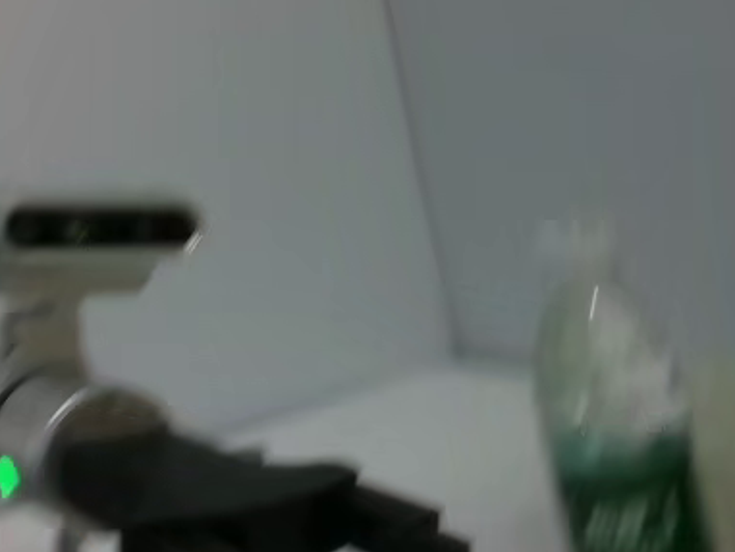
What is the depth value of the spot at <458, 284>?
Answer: roughly 105.7cm
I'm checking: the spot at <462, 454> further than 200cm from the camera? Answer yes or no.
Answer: no
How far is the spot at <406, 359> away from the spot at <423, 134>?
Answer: roughly 20.5cm
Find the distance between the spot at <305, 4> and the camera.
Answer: roughly 96.8cm
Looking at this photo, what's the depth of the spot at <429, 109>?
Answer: roughly 102.3cm
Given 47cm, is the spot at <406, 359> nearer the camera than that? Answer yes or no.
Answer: no
